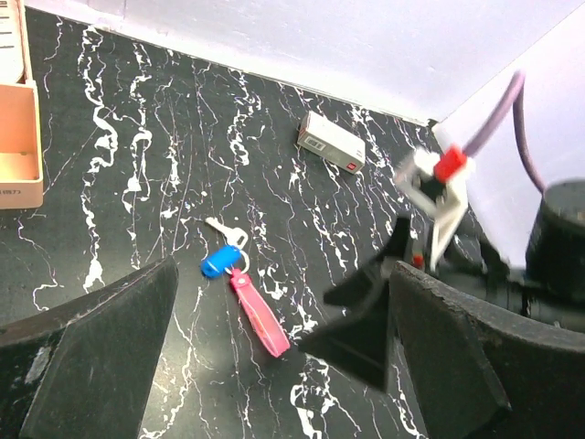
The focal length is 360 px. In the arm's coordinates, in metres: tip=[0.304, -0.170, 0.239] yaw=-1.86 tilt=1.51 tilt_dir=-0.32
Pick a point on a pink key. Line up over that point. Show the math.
Pink key: at (267, 326)
Where the gripper would land: (152, 375)
Gap right in the picture ≈ 0.106 m
Gap up in the picture ≈ 0.062 m
Picture right, in the arm's axes = (cos(yaw), sin(yaw)) = (cos(-1.86), sin(-1.86)) = (-0.285, -0.958)
Picture up, in the arm's axes = (-sin(yaw), cos(yaw)) = (0.958, -0.285)
Move = gap right × picture right + gap up × picture up = 0.106 × (-0.285, -0.958) + 0.062 × (0.958, -0.285) = (0.029, -0.119) m
New position = tip + move = (0.304, -0.170) + (0.029, -0.119) = (0.333, -0.289) m
Length of the move = √(0.029² + (-0.119)²) = 0.122 m
Lined up before the move (within 0.02 m)? 0.122 ≥ 0.02, so no
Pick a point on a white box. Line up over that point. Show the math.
White box: at (325, 139)
Where the gripper would land: (152, 375)
Gap right in the picture ≈ 0.176 m
Gap up in the picture ≈ 0.362 m
Picture right, in the arm's axes = (cos(yaw), sin(yaw)) = (cos(-1.86), sin(-1.86)) = (-0.285, -0.958)
Picture up, in the arm's axes = (-sin(yaw), cos(yaw)) = (0.958, -0.285)
Move = gap right × picture right + gap up × picture up = 0.176 × (-0.285, -0.958) + 0.362 × (0.958, -0.285) = (0.297, -0.272) m
New position = tip + move = (0.304, -0.170) + (0.297, -0.272) = (0.601, -0.442) m
Length of the move = √(0.297² + (-0.272)²) = 0.403 m
Lined up before the move (within 0.02 m)? 0.403 ≥ 0.02, so no
